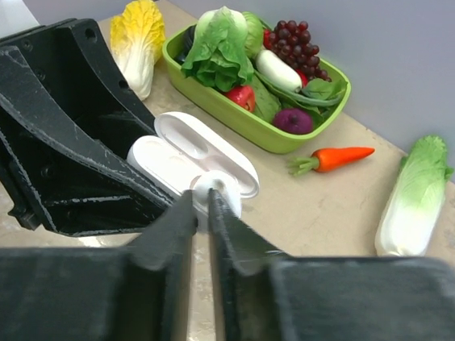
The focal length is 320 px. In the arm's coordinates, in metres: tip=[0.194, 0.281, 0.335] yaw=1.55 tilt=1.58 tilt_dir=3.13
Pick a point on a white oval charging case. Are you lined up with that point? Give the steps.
White oval charging case: at (186, 149)
Where the gripper would land if it went straight down: (160, 336)
Offset right in the image: about -0.007 m (measured in the arm's xy plane; from this camera angle, the point appears right of the landing spot)
Offset up in the image: about 0.031 m
Image right, in the arm's axes = (cos(yaw), sin(yaw)) = (cos(1.55), sin(1.55)) = (0.021, 1.000)
Image up, in the arm's axes = (-sin(yaw), cos(yaw)) = (-1.000, 0.021)
Move = offset right * image right + offset up * image up = -0.007 * (0.021, 1.000) + 0.031 * (-1.000, 0.021) = (-0.031, -0.006) m
New position = tip + move = (0.194, 0.281) + (-0.031, -0.006) = (0.163, 0.275) m
Length of the move = sqrt((-0.031)^2 + (-0.006)^2) = 0.032 m
Lined up (within 0.02 m)? 0.032 >= 0.02, so no
